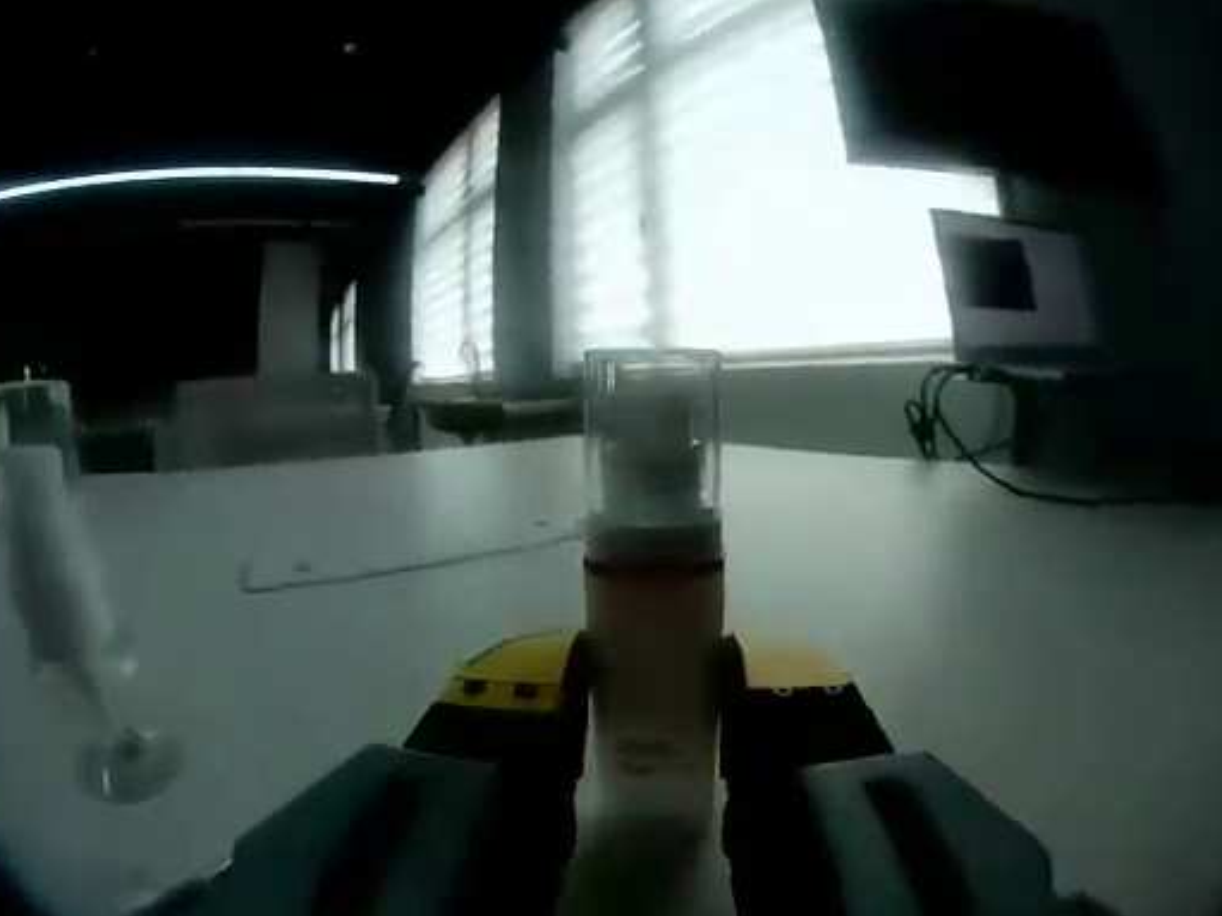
**The bottle at x=651, y=400 is how far from the camera?**
Around 3.9 inches.

**Please work out how wide the bottle at x=651, y=400 is.**
Around 1.1 inches.

